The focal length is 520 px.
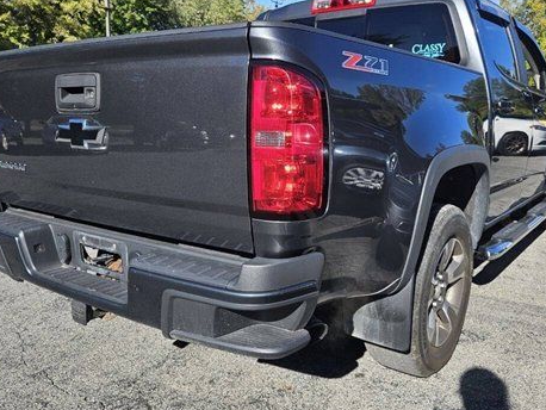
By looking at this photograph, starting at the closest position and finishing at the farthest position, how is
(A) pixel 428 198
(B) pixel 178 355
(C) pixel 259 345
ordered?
(C) pixel 259 345 → (A) pixel 428 198 → (B) pixel 178 355

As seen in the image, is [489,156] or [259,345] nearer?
[259,345]

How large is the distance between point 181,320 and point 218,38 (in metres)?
1.03

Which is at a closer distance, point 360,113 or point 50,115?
point 360,113

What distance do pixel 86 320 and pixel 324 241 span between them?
4.49ft

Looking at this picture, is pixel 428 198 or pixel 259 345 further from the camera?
pixel 428 198

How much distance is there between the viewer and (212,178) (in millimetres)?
1964

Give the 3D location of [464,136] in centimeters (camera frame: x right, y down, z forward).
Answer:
(99, -35, 275)

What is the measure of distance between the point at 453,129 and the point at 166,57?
4.76 feet

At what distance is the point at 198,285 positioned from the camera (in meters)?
1.86

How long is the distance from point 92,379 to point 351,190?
1744 millimetres

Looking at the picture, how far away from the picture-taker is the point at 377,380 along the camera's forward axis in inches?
109

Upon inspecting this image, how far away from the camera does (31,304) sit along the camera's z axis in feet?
12.2

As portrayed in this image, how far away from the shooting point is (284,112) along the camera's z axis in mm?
1815

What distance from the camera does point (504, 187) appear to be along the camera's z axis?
3.76 metres

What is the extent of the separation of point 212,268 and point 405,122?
1.03 meters

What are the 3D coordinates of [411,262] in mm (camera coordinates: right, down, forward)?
(623, 260, 2349)

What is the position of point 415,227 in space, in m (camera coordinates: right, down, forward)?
(0.62, 0.10, 2.30)

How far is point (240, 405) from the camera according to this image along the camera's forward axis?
2517mm

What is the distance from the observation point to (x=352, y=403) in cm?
254

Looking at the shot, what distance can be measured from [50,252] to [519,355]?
265 centimetres

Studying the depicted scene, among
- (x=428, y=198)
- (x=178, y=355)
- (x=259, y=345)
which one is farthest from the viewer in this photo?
(x=178, y=355)

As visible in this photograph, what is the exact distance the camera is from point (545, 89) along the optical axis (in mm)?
5045
